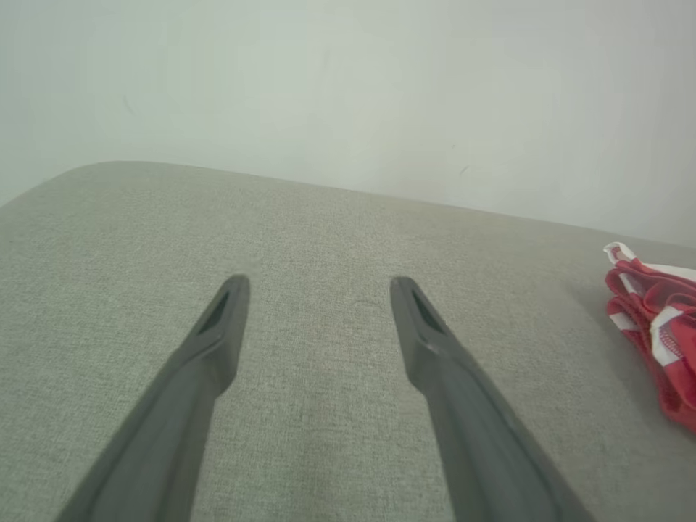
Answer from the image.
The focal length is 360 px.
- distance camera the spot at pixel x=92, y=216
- 12.0 in
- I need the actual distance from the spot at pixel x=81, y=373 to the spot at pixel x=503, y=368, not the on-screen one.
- 10.2 in
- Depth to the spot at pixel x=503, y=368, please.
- 9.4 in
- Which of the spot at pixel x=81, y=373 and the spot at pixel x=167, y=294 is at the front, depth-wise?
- the spot at pixel x=81, y=373
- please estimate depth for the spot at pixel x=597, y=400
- 9.3 in
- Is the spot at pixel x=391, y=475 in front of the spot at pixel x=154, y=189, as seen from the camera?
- yes
